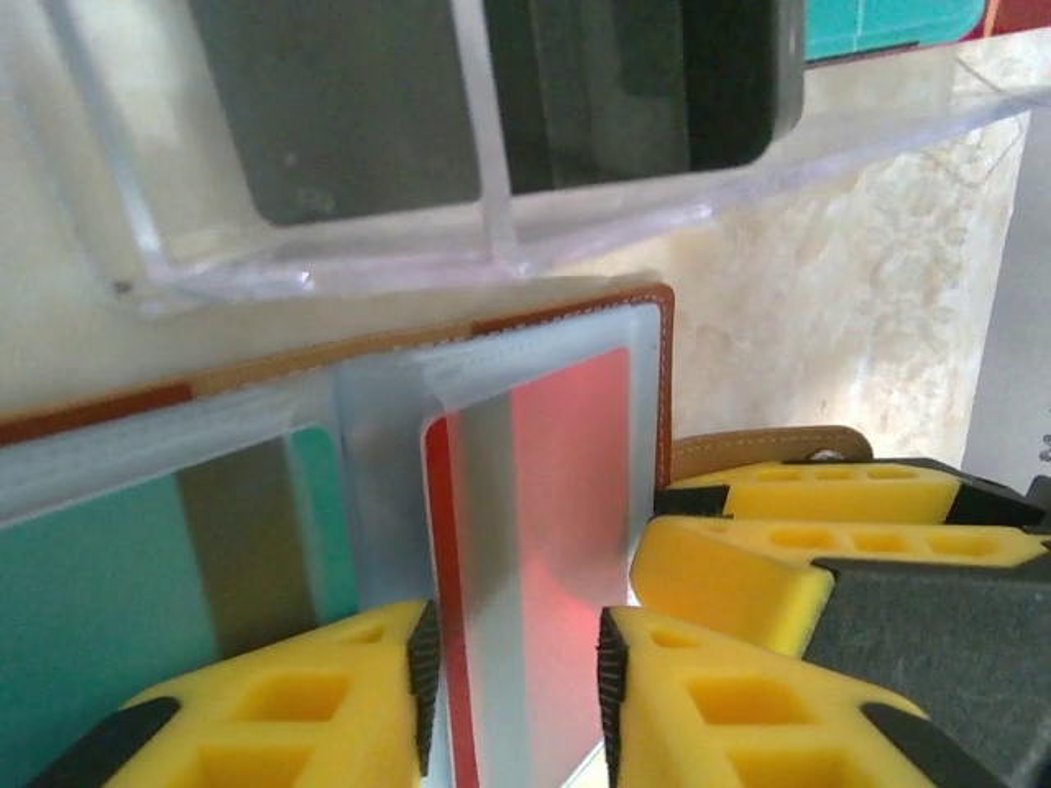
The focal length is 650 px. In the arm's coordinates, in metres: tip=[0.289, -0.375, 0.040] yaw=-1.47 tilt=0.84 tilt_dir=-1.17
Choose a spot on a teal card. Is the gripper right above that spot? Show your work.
Teal card: pixel (99, 624)
Going straight down, the gripper lands at: (461, 602)
Error right in the picture ~ -0.048 m
Error up in the picture ~ 0.017 m (measured in the arm's xy plane; from this camera angle, the point appears below the landing spot)
Picture right, in the arm's axes = (cos(yaw), sin(yaw)) = (cos(-1.47), sin(-1.47)) = (0.101, -0.995)
Picture up, in the arm's axes = (-sin(yaw), cos(yaw)) = (0.995, 0.101)
Move = error right * picture right + error up * picture up = -0.048 * (0.101, -0.995) + 0.017 * (0.995, 0.101) = (0.012, 0.049) m
New position = tip + move = (0.289, -0.375) + (0.012, 0.049) = (0.301, -0.326) m
Distance to move = sqrt(0.012**2 + 0.049**2) = 0.050 m
Lined up (within 0.02 m)? 0.050 >= 0.02, so no
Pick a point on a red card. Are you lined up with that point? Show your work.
Red card: pixel (549, 493)
Going straight down, the gripper lands at: (461, 602)
Error right in the picture ~ 0.021 m
Error up in the picture ~ 0.013 m
Picture right, in the arm's axes = (cos(yaw), sin(yaw)) = (cos(-1.47), sin(-1.47)) = (0.101, -0.995)
Picture up, in the arm's axes = (-sin(yaw), cos(yaw)) = (0.995, 0.101)
Move = error right * picture right + error up * picture up = 0.021 * (0.101, -0.995) + 0.013 * (0.995, 0.101) = (0.015, -0.020) m
New position = tip + move = (0.289, -0.375) + (0.015, -0.020) = (0.304, -0.395) m
Distance to move = sqrt(0.015**2 + (-0.020)**2) = 0.025 m
Lined up (within 0.02 m)? 0.025 >= 0.02, so no
